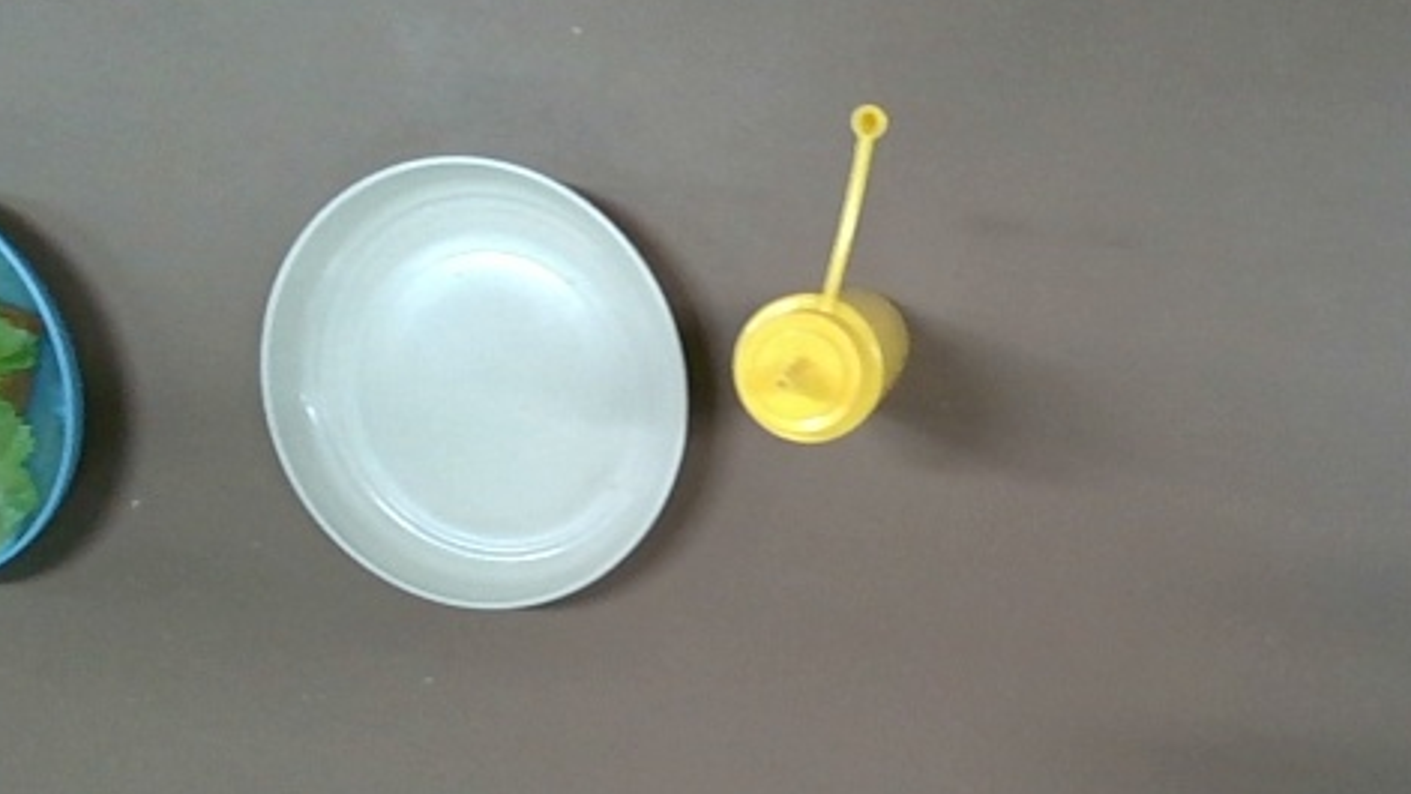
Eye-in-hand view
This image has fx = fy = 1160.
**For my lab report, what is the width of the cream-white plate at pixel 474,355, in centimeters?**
19.5

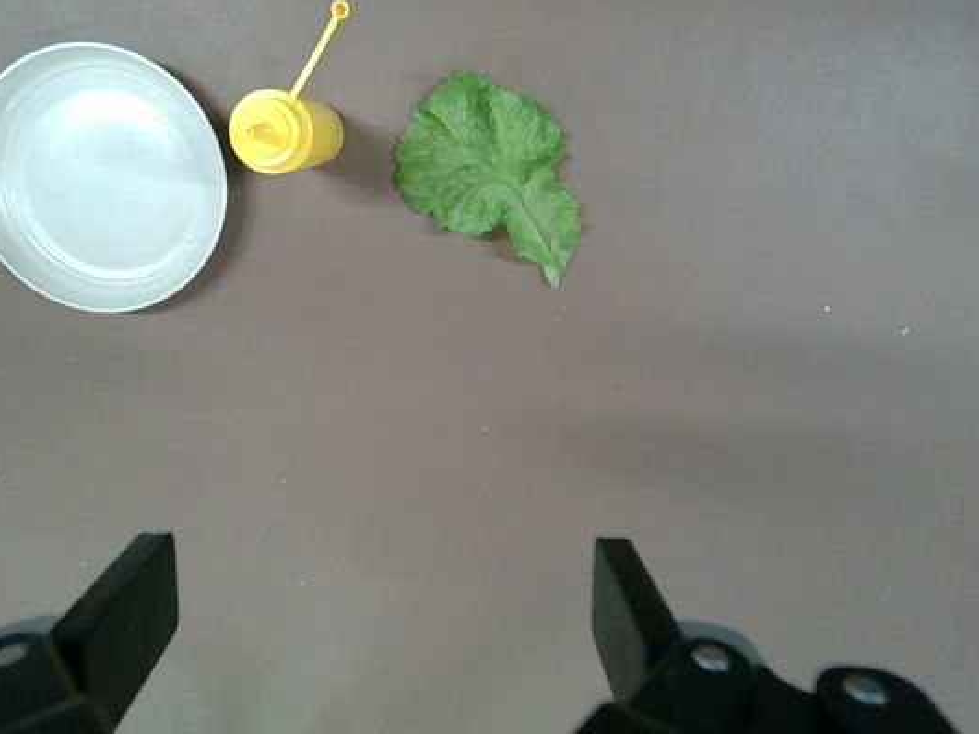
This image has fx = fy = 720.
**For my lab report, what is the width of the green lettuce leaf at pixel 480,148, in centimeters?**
14.1

